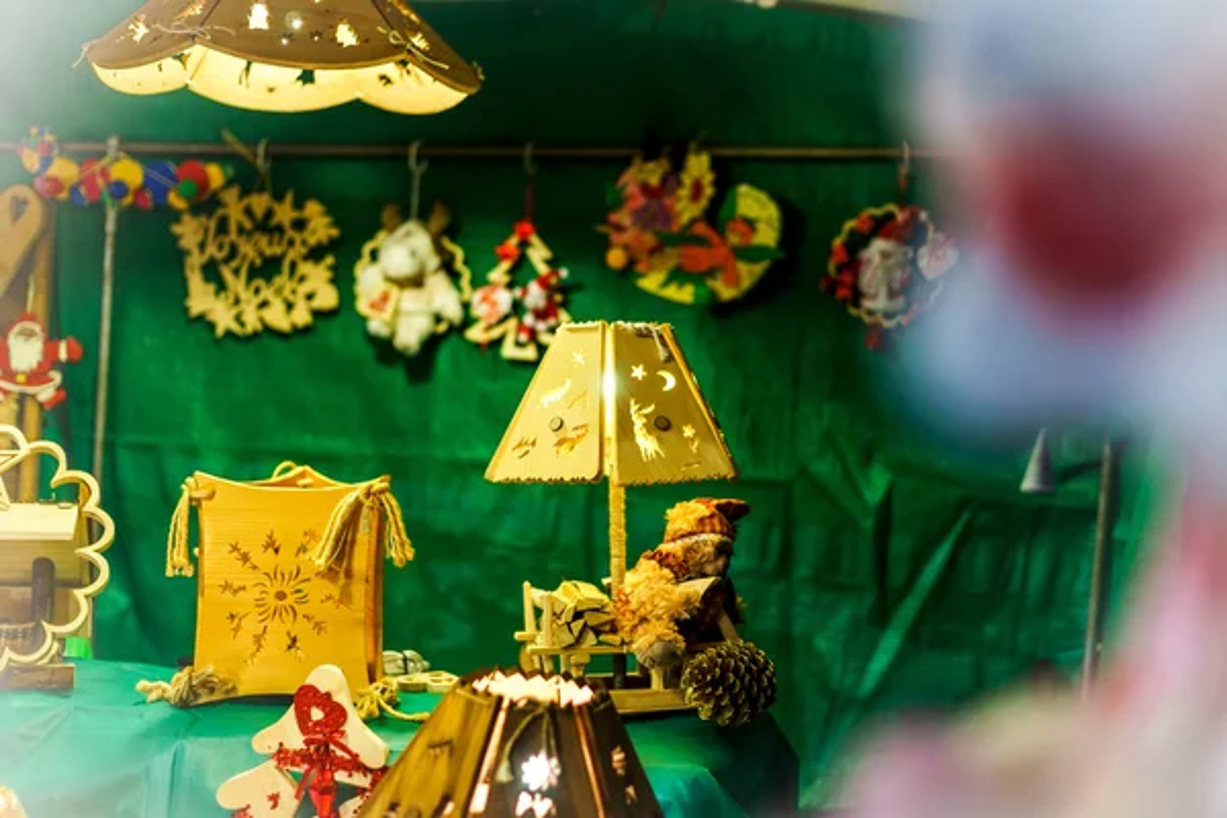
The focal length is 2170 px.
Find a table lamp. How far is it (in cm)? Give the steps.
Pixel: (610, 436)
Edges: (618, 326), (618, 706)
Size in pixels = 706 - 326 = 380 px
Actual size: about 29.6 cm
Distance = focal length * actual size / size in pixels = 2170 * 29.6 / 380 = 169.0 cm
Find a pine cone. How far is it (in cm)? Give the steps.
Pixel: (731, 684)
Edges: (682, 684), (774, 682)
Size in pixels = sqrt((774 - 682)^2 + (684 - 682)^2) = 92 px
Actual size: about 7.0 cm
Distance = focal length * actual size / size in pixels = 2170 * 7.0 / 92 = 165.1 cm
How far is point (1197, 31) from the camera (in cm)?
86.9
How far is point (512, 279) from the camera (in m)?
2.42
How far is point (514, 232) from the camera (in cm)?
241.7
